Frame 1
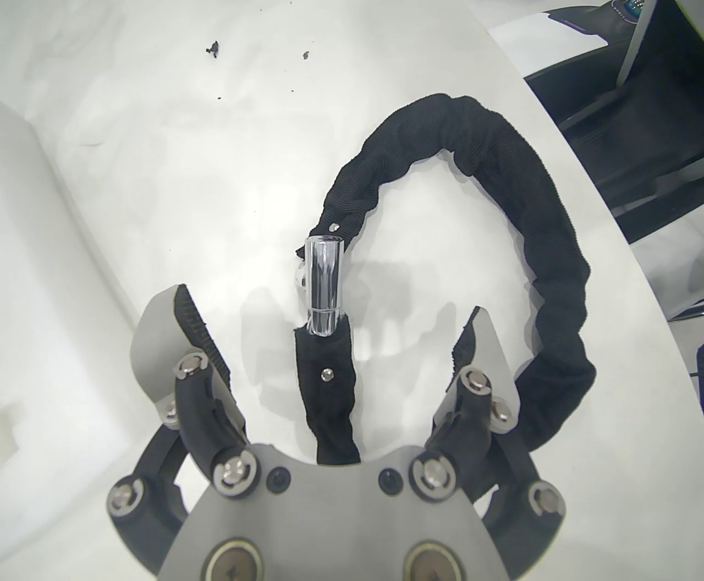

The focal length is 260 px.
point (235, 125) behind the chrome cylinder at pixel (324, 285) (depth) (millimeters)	57
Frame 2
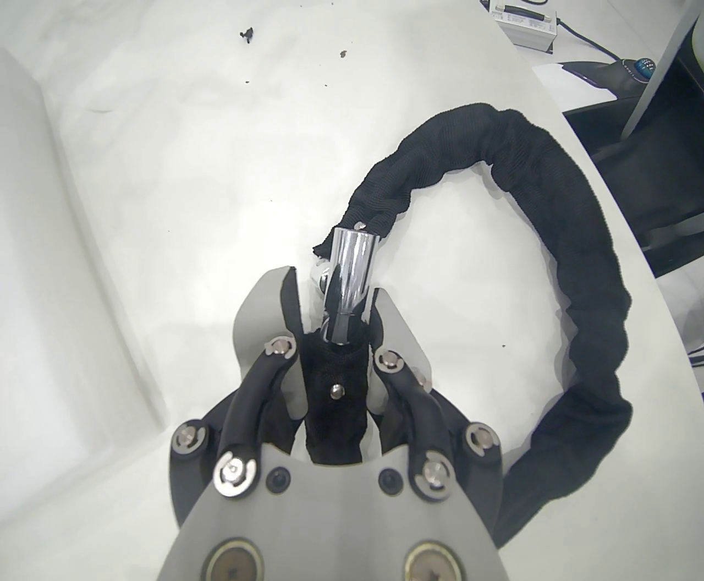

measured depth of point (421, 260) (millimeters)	148
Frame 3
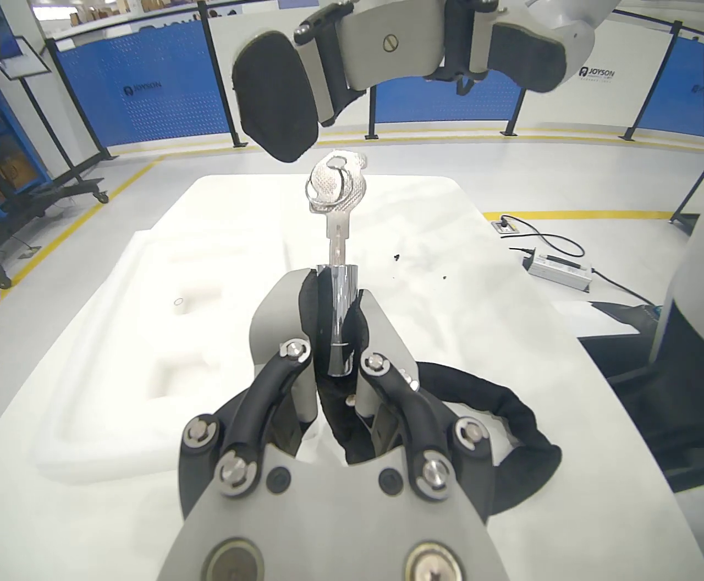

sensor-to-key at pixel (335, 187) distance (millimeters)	109
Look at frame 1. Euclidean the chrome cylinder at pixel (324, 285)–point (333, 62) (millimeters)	171
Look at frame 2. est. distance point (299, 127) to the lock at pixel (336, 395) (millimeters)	163
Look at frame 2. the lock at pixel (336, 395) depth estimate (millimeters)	111
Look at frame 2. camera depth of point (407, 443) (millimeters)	67
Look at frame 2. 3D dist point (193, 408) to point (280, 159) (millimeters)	153
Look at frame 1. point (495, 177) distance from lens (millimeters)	144
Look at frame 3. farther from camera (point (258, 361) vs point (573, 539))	point (573, 539)
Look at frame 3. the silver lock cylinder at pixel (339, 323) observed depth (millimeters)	108
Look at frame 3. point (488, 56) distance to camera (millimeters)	122
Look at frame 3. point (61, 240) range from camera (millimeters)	1589
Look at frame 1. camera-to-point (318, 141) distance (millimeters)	176
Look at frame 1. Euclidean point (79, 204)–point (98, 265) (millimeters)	56
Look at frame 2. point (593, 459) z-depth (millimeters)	109
